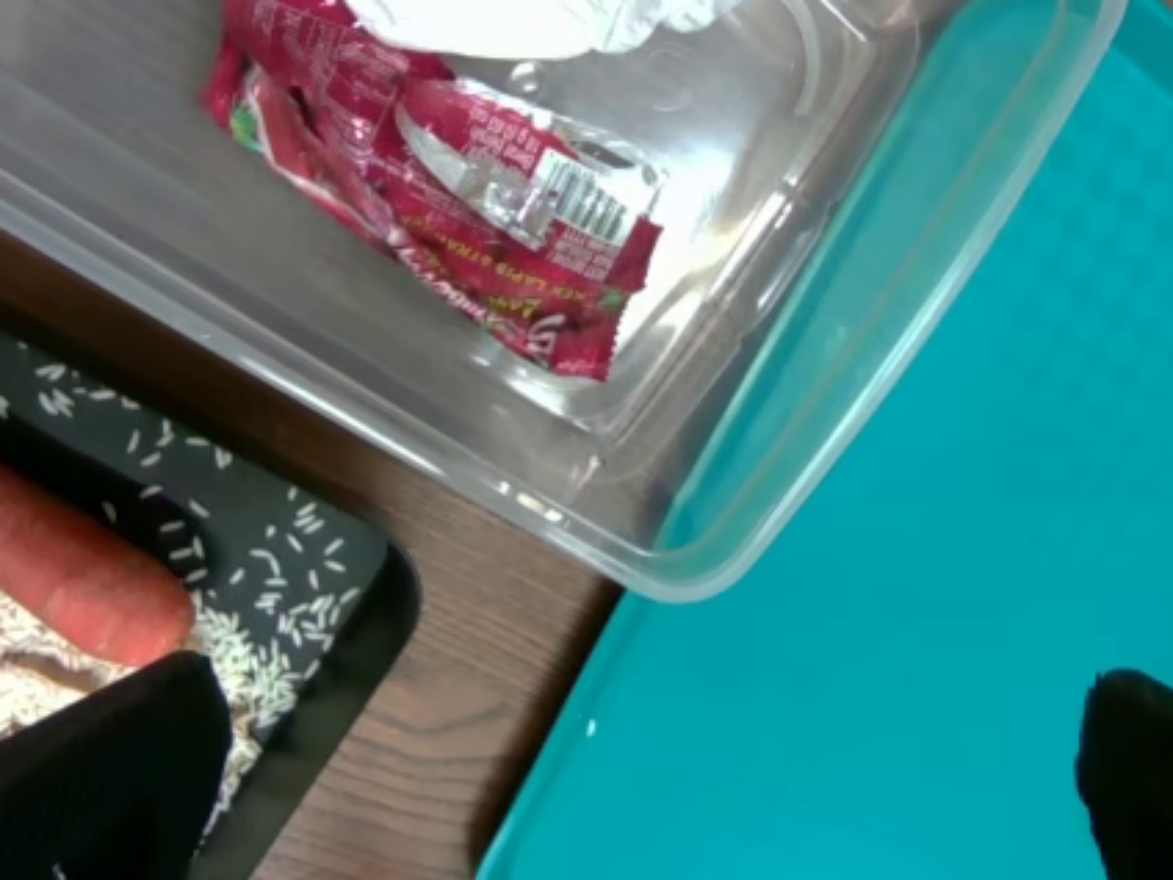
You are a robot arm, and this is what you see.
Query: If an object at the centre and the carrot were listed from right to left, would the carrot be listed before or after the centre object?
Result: after
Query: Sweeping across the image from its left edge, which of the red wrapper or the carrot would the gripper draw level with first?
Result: the carrot
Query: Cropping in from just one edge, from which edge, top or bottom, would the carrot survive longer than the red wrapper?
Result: top
